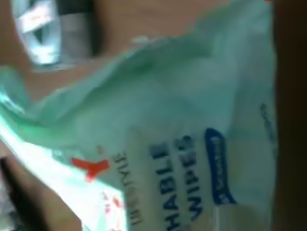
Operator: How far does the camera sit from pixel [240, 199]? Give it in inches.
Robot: 4 inches.
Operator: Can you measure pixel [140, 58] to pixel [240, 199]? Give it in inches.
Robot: 2 inches.
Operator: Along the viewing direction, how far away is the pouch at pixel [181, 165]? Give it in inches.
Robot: 3 inches.
